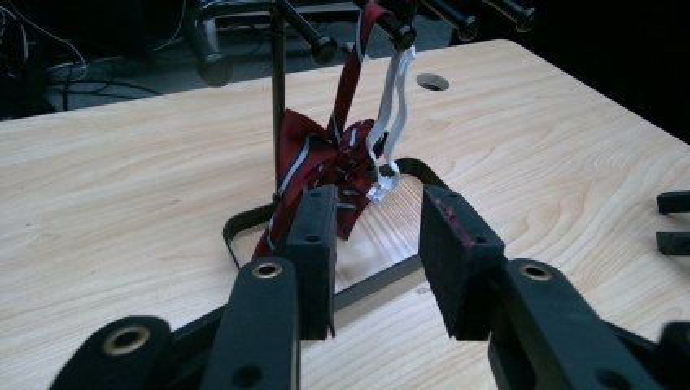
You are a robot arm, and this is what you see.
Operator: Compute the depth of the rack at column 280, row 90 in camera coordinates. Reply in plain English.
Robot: 21.6 cm or so.
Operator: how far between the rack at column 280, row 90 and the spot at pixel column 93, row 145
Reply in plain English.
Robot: It comes to 25.8 cm.
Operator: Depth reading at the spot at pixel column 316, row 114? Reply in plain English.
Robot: I'd say 43.3 cm.
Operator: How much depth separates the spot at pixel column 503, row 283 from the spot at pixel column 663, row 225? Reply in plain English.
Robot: 29.8 cm, approximately.
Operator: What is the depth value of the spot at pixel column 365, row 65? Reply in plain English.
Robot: About 53.0 cm.
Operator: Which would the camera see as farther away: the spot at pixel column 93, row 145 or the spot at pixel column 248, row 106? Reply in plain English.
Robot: The spot at pixel column 248, row 106 is the more distant one.
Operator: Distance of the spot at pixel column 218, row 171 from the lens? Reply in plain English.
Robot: 35.2 cm from the camera.
